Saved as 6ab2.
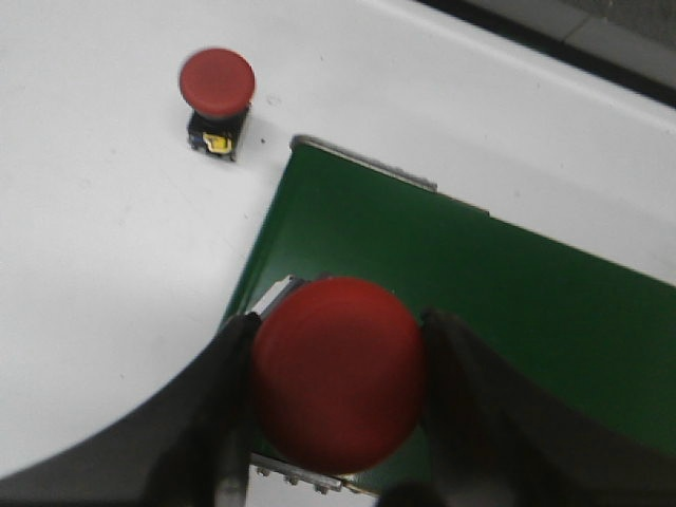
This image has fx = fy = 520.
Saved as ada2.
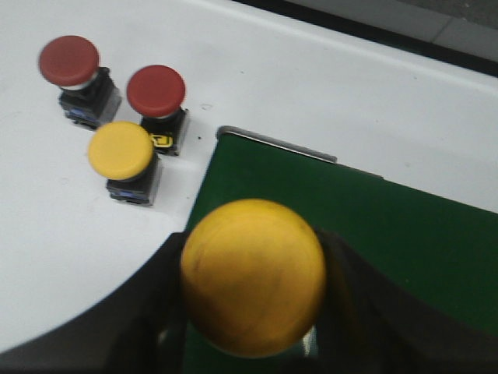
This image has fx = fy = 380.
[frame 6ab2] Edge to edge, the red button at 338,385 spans 3.6 centimeters.
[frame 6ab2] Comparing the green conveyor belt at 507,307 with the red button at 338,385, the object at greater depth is the green conveyor belt.
